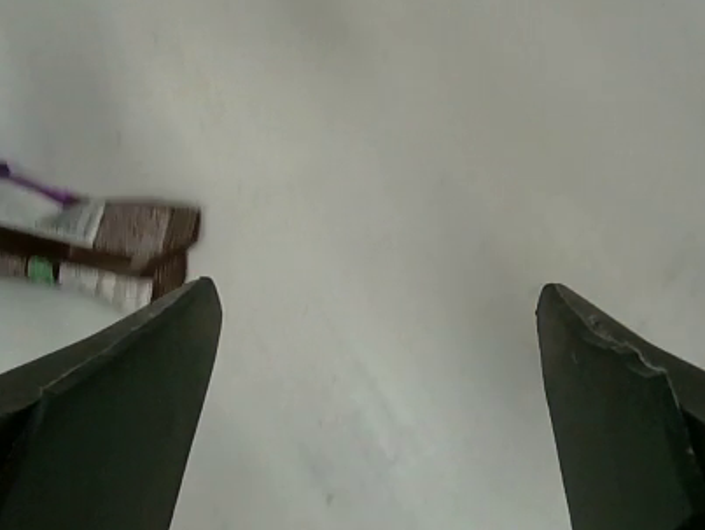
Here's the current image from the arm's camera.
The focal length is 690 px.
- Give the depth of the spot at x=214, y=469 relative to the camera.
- 33.3 cm
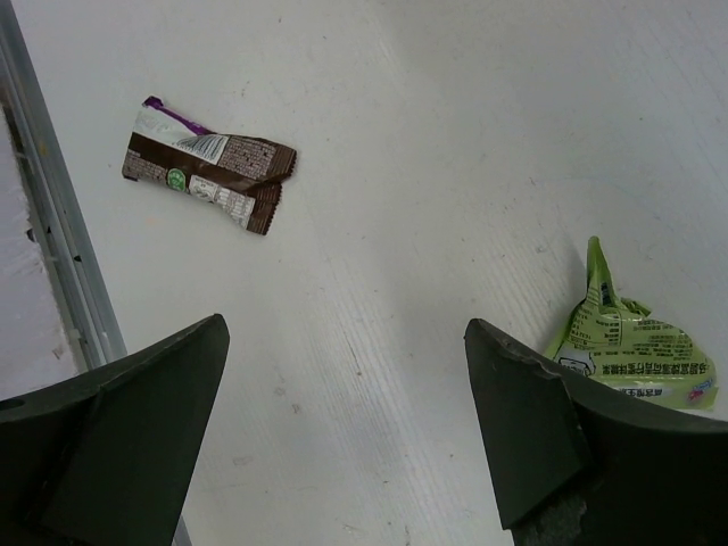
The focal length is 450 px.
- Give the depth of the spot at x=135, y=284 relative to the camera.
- 32.1 cm
